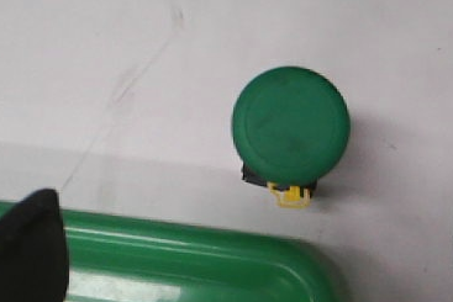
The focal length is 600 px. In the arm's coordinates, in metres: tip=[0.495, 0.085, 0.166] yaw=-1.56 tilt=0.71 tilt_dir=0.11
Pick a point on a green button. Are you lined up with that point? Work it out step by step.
Green button: pixel (291, 131)
Where the gripper would land if lowered vertically: (294, 254)
Offset right in the image ≈ 0.003 m
Offset up in the image ≈ 0.034 m
Image right, in the arm's axes = (cos(yaw), sin(yaw)) = (cos(-1.56), sin(-1.56)) = (0.011, -1.000)
Image up, in the arm's axes = (-sin(yaw), cos(yaw)) = (1.000, 0.011)
Move = offset right × image right + offset up × image up = 0.003 × (0.011, -1.000) + 0.034 × (1.000, 0.011) = (0.034, -0.003) m
New position = tip + move = (0.495, 0.085) + (0.034, -0.003) = (0.529, 0.082) m
Length of the move = √(0.034² + (-0.003)²) = 0.034 m
Lined up (within 0.02 m)? 0.034 ≥ 0.02, so no
